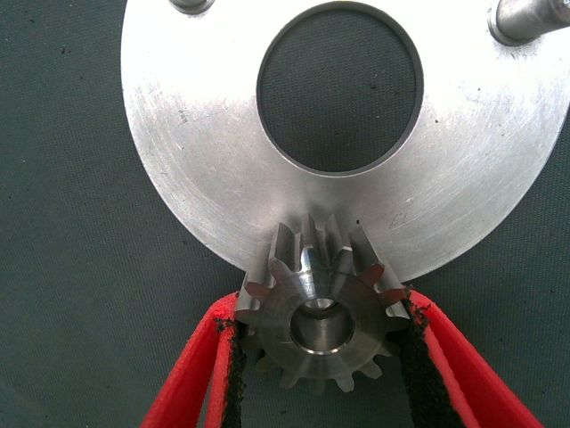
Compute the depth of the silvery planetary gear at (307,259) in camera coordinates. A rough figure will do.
79 millimeters
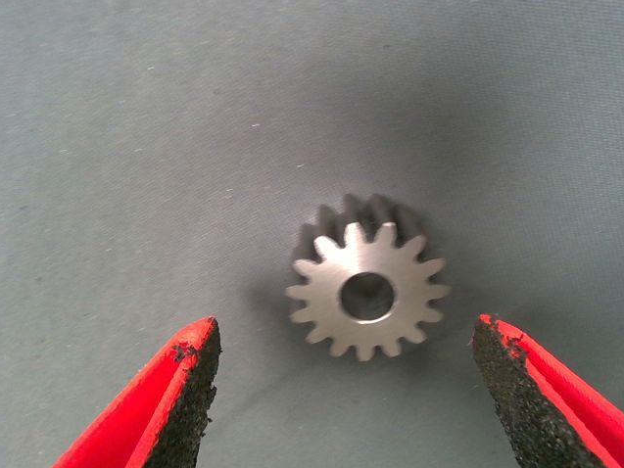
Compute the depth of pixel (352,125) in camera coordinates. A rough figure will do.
105 millimeters
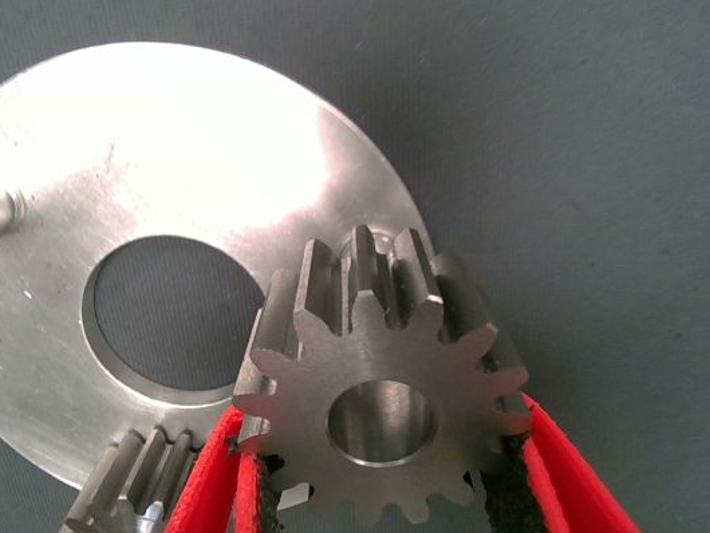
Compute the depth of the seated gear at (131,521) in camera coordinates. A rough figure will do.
122 millimeters
